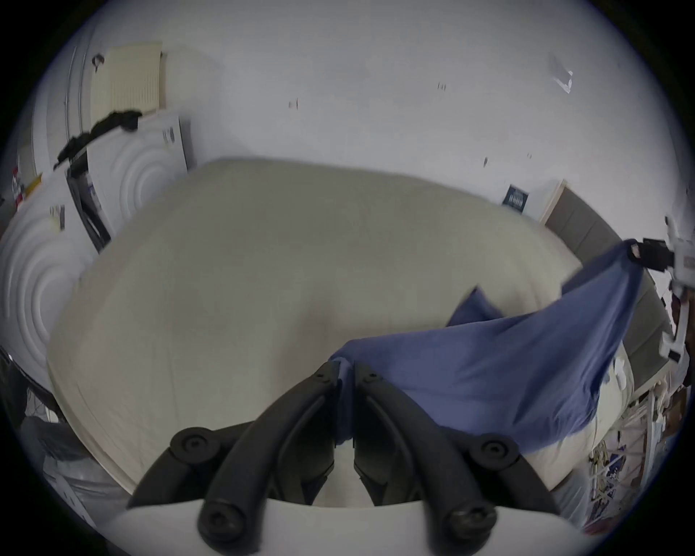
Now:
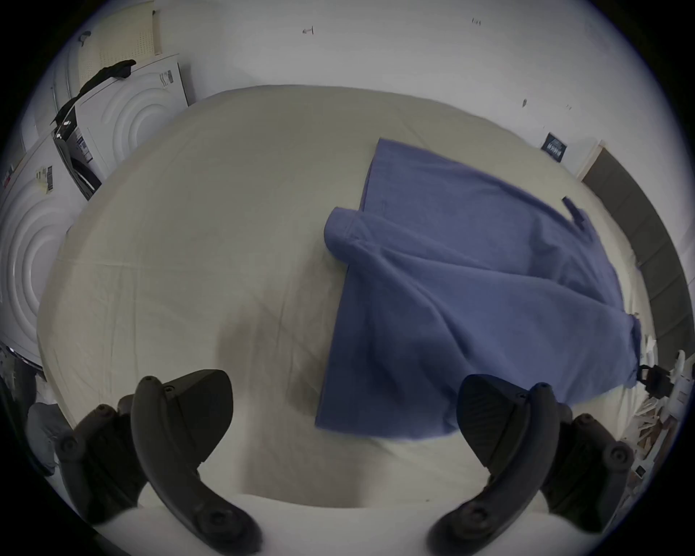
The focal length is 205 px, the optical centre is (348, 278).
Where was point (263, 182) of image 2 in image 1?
[257, 293]
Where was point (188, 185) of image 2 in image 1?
[200, 282]
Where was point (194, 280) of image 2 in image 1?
[218, 362]
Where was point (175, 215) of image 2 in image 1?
[195, 310]
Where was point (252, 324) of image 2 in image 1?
[258, 391]
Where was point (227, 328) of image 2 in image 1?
[244, 393]
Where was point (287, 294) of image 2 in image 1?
[277, 375]
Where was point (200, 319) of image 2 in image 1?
[226, 387]
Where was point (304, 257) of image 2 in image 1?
[286, 353]
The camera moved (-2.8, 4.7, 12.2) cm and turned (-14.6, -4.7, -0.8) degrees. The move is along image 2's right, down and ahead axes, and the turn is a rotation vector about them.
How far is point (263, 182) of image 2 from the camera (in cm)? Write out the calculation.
Same point in image 1: (257, 293)
Lens distortion: too large to triangulate
Estimated depth ≈ 19.8 cm
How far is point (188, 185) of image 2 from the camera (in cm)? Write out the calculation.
Same point in image 1: (200, 282)
Lens distortion: too large to triangulate
Estimated depth ≈ 19.9 cm
